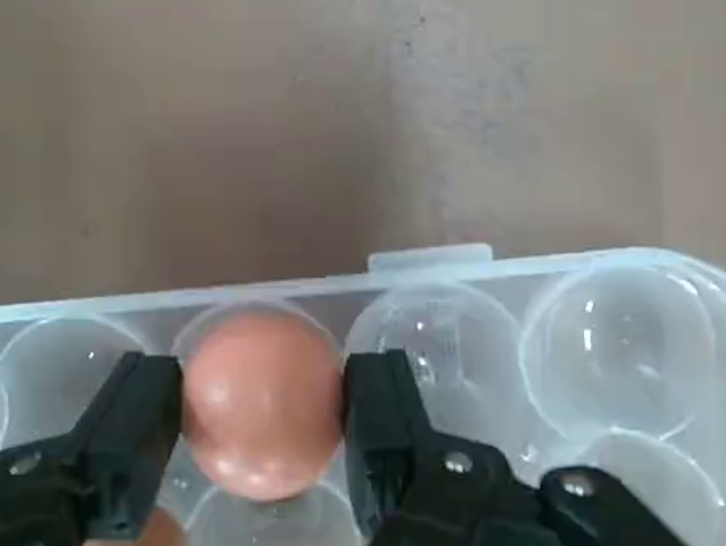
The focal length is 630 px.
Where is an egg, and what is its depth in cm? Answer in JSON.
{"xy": [262, 393], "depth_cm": 12.6}
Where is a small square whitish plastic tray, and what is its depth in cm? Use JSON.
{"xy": [625, 361], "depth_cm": 17.3}
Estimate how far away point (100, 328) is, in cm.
16.7
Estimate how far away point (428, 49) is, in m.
0.180
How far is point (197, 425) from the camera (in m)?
0.128
